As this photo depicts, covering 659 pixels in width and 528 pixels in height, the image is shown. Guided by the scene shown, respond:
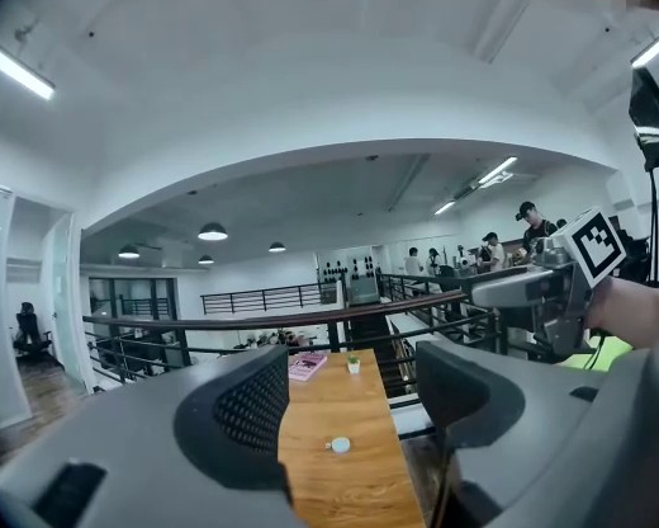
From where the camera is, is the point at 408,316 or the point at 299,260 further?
the point at 299,260

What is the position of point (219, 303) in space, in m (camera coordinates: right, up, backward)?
(-4.217, -1.553, -6.931)

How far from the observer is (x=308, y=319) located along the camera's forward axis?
1235 millimetres

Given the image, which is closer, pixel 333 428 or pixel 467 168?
pixel 333 428

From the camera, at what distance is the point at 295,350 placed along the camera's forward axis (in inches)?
49.30

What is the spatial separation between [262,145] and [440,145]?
1376 millimetres

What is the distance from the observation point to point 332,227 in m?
6.12

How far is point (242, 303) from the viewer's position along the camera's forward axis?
272.45 inches

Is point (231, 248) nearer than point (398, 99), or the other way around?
point (398, 99)

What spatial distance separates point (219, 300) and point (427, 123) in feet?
26.32

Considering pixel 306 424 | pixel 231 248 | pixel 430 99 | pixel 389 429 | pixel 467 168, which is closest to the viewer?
pixel 389 429

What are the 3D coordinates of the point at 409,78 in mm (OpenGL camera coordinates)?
(670, 1647, -1167)

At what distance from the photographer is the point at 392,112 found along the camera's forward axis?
3.843 feet

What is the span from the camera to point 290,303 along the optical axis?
22.307 ft

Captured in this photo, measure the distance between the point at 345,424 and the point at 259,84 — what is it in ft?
7.82

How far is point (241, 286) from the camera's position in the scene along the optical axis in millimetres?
6781

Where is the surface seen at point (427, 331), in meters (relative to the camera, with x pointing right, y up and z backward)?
(0.663, -0.477, -1.181)

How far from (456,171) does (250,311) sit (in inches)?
309.42

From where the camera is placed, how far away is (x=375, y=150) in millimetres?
1289

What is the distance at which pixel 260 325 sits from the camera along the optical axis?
126.2 centimetres

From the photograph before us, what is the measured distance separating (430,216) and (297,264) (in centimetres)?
483.4

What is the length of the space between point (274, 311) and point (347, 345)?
20.035 feet

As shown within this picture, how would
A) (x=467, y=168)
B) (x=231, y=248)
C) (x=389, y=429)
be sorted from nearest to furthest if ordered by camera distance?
(x=389, y=429) < (x=467, y=168) < (x=231, y=248)
